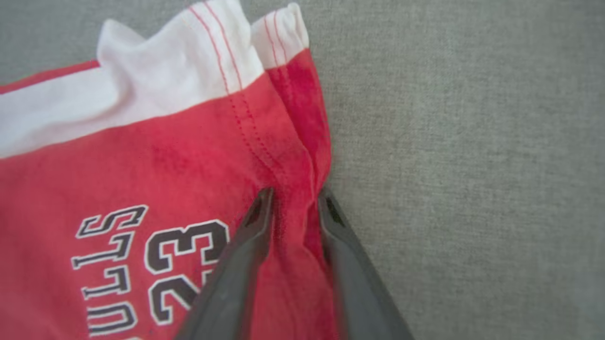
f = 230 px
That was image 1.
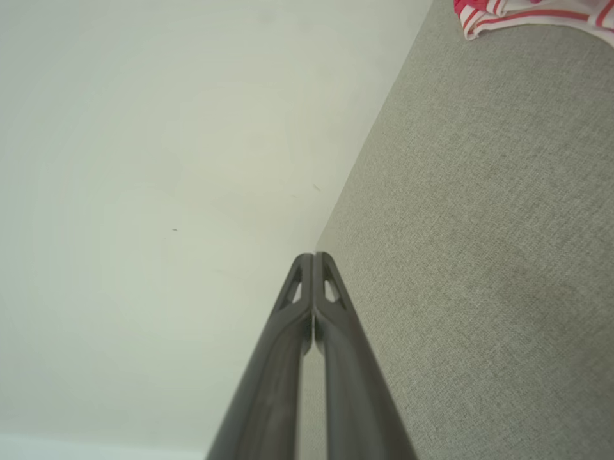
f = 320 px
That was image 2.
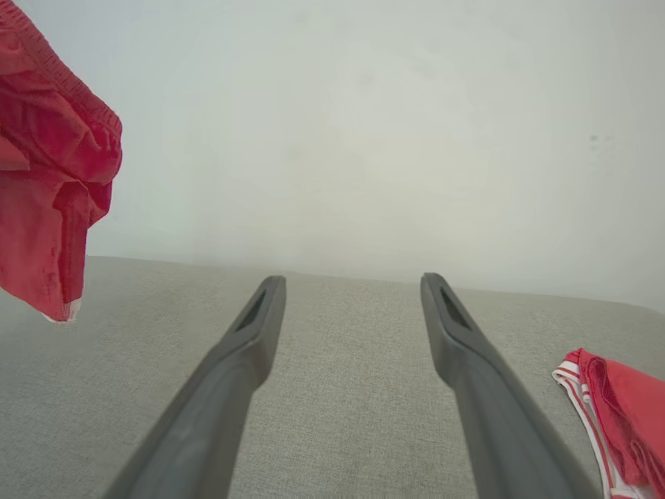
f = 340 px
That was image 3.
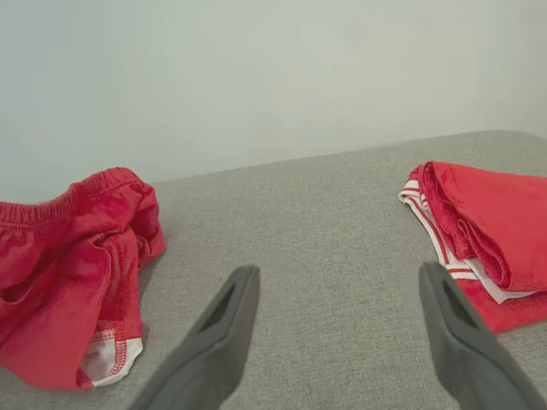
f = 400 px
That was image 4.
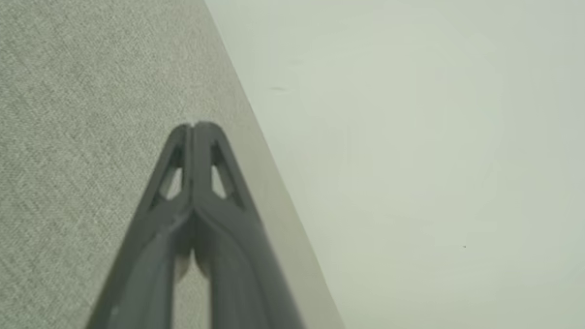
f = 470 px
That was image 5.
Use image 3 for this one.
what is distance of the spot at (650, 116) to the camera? ~17.7 inches
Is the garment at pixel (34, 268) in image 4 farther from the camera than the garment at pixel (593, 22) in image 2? yes
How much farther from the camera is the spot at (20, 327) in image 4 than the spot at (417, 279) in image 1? 8.1 inches
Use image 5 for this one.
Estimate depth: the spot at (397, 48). ~25.2 inches
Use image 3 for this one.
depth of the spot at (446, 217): ~23.1 inches
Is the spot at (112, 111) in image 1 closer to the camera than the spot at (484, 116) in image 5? yes
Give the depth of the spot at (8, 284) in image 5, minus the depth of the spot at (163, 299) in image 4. -6.3 inches
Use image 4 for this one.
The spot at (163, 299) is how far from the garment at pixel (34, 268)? ~3.3 inches
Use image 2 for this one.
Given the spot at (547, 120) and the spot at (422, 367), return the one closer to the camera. the spot at (547, 120)
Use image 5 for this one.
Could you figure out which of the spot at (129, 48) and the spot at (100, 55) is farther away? the spot at (129, 48)
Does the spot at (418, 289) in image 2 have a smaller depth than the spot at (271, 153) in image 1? no
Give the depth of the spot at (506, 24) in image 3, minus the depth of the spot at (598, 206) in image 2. 13.0 inches
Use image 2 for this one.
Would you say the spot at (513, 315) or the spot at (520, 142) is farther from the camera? the spot at (520, 142)
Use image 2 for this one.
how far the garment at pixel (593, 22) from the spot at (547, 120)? ~2.0 inches
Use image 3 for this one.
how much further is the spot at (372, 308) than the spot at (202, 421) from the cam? ~14.3 inches
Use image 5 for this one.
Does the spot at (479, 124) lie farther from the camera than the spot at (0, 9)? yes
